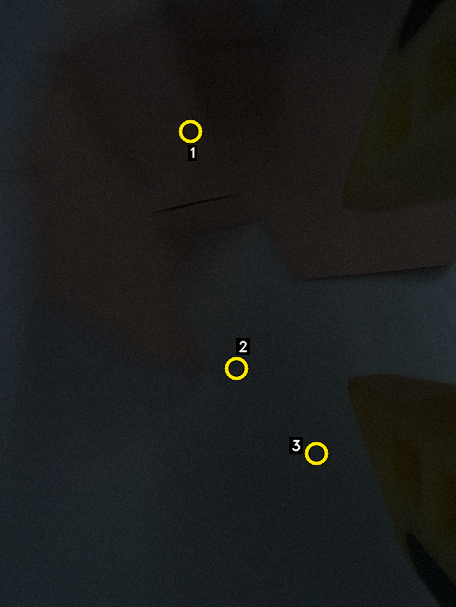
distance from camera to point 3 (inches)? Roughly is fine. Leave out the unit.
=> 6
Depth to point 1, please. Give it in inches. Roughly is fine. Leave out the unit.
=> 6
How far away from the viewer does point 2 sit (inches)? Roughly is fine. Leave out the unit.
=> 6
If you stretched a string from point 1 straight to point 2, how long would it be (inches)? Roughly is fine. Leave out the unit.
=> 4
